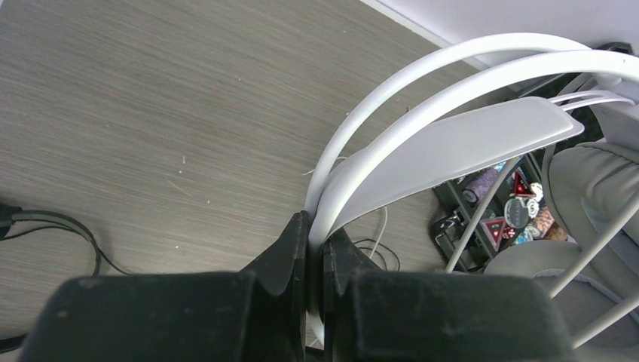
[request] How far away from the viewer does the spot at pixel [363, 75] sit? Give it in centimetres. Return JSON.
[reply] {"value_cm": 57.5}
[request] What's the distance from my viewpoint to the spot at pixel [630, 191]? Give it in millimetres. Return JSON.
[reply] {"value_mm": 131}
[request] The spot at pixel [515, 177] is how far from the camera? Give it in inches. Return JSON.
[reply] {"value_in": 25.1}
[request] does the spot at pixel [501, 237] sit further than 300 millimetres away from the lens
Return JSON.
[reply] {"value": true}
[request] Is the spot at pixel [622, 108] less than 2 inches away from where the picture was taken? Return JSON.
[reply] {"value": false}
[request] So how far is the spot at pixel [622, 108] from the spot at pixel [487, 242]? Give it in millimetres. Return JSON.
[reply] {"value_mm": 535}
